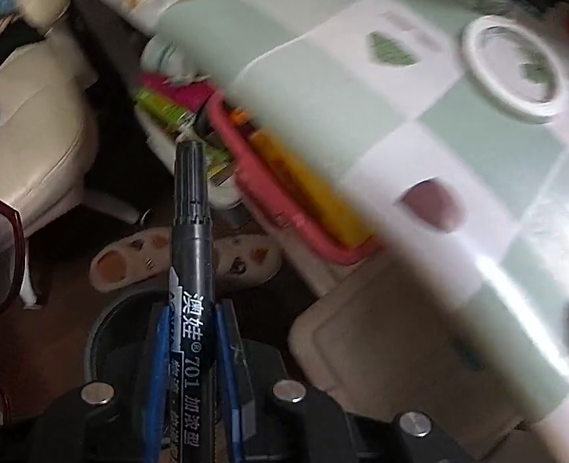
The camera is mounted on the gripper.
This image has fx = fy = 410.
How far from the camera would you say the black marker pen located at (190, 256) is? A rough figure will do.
5 in

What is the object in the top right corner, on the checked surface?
It is a round, flat object with a thick white rim.

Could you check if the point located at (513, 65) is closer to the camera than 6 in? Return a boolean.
False

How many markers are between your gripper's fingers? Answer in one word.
One

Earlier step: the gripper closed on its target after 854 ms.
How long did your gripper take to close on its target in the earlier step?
854 ms

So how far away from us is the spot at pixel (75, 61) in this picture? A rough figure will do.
22 in

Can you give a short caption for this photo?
A black marker is held upright in front of a checked table with a cluttered floor below.

